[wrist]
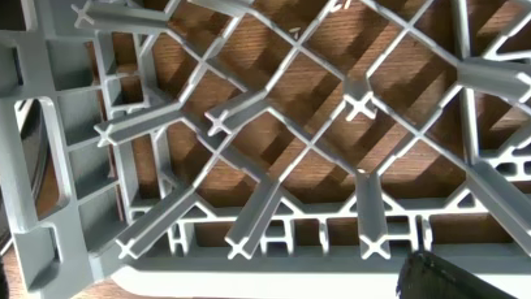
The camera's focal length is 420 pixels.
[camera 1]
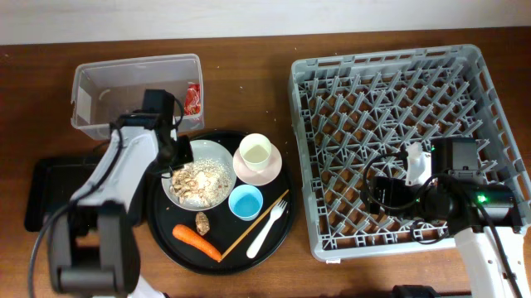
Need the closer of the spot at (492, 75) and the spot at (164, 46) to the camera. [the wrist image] Closer: the spot at (492, 75)
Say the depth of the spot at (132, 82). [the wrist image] 26.4 centimeters.
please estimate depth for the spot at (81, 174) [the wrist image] Estimated at 24.1 centimeters.
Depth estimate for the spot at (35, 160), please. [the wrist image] About 28.9 centimeters.
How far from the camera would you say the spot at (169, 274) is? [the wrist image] It's 26.2 centimeters away.
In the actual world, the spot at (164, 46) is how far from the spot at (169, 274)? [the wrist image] I'd say 14.3 centimeters.
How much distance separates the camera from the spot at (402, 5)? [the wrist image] 23.1 centimeters from the camera.
